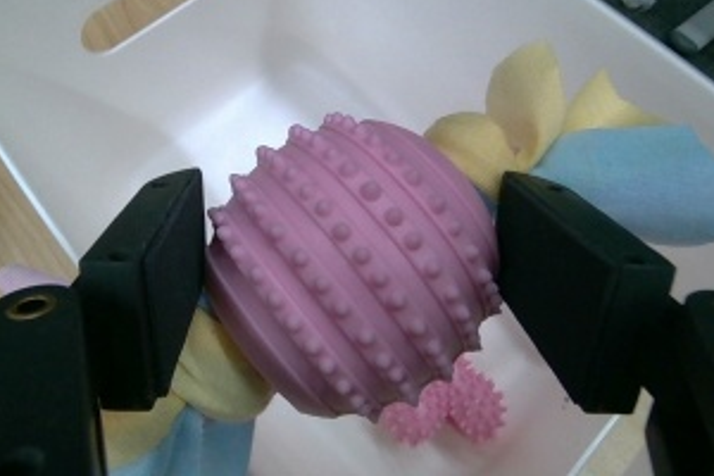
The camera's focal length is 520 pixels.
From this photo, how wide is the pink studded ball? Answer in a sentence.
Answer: The real width of the pink studded ball is roughly 1.9 inches.
